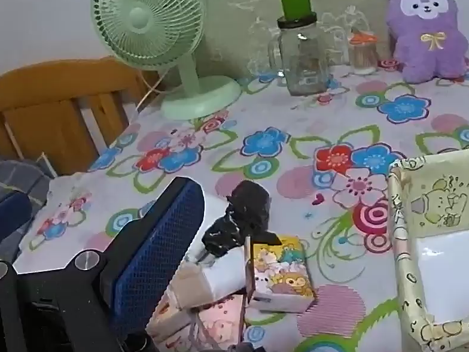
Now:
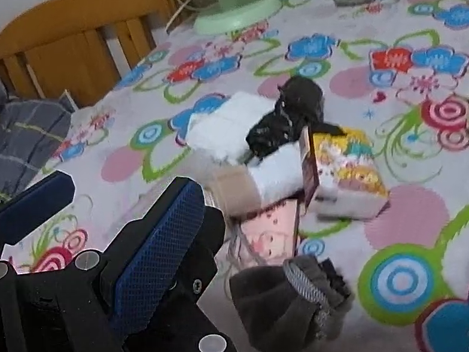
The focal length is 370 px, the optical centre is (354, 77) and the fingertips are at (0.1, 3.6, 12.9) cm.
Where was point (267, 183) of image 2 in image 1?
[218, 282]
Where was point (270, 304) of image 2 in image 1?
out of view
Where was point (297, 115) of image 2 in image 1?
[243, 222]
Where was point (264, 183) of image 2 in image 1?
[215, 282]
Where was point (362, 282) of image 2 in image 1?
out of view
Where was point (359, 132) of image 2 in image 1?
[293, 240]
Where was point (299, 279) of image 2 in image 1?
out of view
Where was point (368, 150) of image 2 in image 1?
[301, 255]
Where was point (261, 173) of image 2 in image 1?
[212, 273]
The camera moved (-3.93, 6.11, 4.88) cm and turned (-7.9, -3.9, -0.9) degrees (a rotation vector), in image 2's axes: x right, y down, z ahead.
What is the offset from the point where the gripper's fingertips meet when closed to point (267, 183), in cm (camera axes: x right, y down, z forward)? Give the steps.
Same point in image 1: (218, 282)
Lens distortion: too large to triangulate
Depth by eye ≈ 24.2 cm
Right of the camera ≈ -6.0 cm
Down from the camera ≈ 7.3 cm
Offset = (right, down, depth) - fingertips = (-6.0, 7.3, 24.2) - (0.1, 3.6, 12.9) = (-6.1, 3.7, 11.3) cm
Is that point where the fingertips would close? no
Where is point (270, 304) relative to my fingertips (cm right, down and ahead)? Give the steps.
Same point in image 1: out of view, so can't triangulate
Depth by eye ≈ 15.6 cm
Right of the camera ≈ -4.2 cm
Down from the camera ≈ 11.4 cm
Offset = (right, down, depth) - fingertips = (-4.2, 11.4, 15.6) - (0.1, 3.6, 12.9) = (-4.3, 7.8, 2.7) cm
Is that point where the fingertips would close? no
